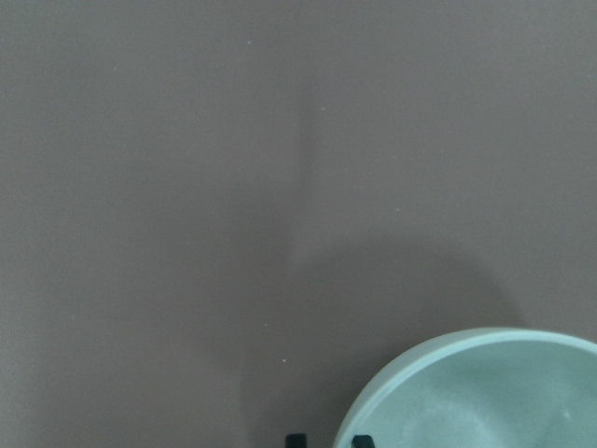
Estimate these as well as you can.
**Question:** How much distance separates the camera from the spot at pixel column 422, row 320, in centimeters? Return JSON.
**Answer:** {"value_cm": 20.0}

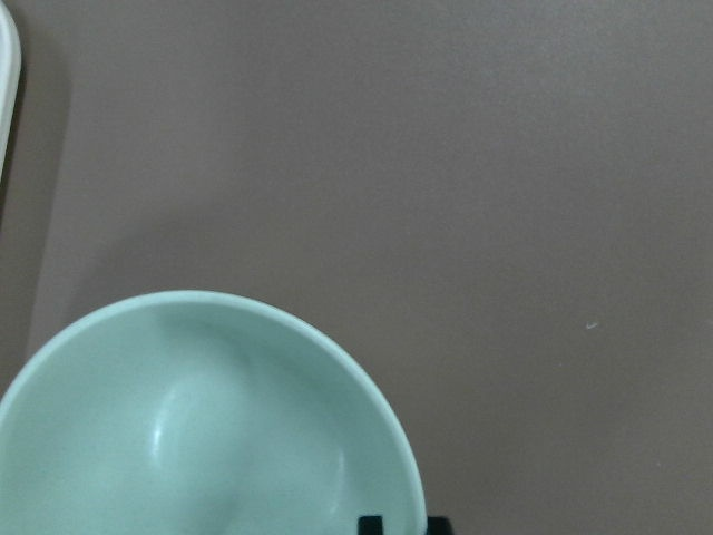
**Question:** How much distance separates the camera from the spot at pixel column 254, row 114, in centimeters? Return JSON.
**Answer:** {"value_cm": 19.9}

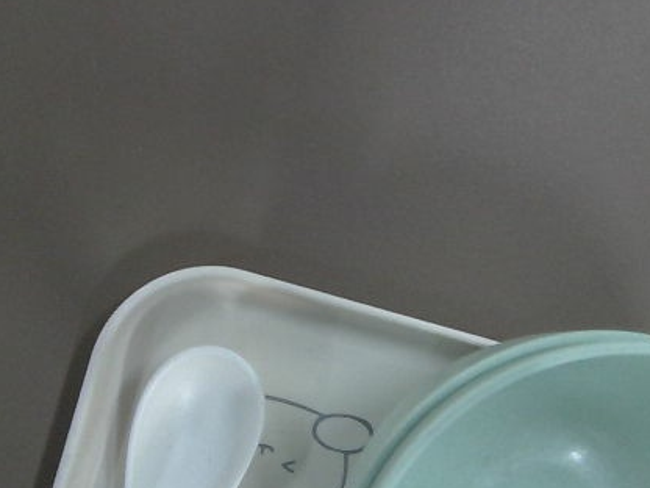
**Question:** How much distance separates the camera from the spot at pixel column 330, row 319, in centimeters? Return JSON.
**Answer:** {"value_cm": 22.5}

